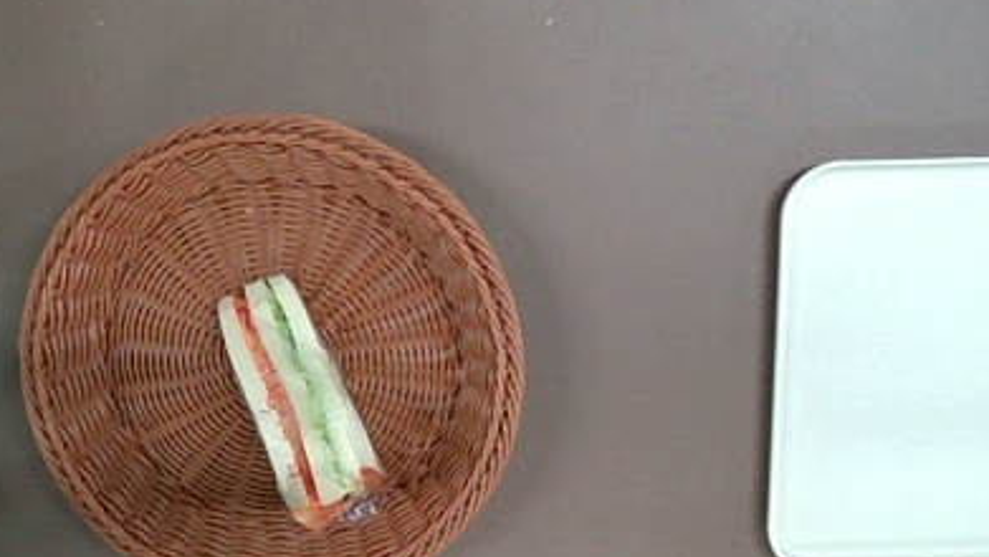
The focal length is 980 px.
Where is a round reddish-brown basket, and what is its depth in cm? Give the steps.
Pixel: (120, 388)
Opposite edges: (21, 362), (522, 362)
Apparent span = 522 - 21 = 501 px
Actual span: about 29.2 cm
Distance = focal length * actual span / apparent span = 980 * 29.2 / 501 = 57.1 cm
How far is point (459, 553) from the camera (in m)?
0.648
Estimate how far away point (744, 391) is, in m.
0.622
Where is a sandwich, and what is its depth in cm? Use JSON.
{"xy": [299, 403], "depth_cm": 53.7}
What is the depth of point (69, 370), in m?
0.593
